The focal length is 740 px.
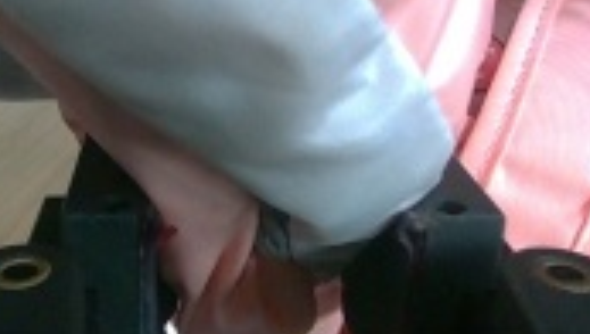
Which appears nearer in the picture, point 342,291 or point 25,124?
point 342,291

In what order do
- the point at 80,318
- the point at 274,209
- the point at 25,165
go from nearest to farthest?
the point at 80,318 < the point at 274,209 < the point at 25,165

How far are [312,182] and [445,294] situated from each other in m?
0.019

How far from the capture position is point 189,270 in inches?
3.81

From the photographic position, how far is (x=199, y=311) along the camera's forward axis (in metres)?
0.103

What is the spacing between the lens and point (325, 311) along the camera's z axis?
103 millimetres

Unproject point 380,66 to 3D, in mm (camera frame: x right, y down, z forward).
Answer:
(8, -10, 73)

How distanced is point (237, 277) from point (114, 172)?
2.1 centimetres

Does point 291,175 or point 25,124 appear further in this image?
point 25,124

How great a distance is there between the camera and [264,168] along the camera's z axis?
3.04 inches

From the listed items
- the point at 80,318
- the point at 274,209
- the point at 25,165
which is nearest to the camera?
the point at 80,318

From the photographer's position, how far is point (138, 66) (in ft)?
0.220

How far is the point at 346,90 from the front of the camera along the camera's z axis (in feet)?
0.234

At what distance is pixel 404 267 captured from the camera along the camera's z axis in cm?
8.3

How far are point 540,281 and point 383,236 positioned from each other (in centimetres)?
1.7

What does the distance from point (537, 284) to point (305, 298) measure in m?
0.032

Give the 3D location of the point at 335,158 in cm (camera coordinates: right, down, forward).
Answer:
(0.4, -0.1, 7.6)

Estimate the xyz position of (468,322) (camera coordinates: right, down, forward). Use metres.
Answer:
(0.019, 0.017, 0.085)

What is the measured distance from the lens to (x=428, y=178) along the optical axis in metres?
0.086

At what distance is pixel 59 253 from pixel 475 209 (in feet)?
0.145

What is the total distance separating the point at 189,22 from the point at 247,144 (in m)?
0.016

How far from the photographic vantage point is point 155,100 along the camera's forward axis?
0.071m

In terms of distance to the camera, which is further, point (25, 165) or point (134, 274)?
point (25, 165)
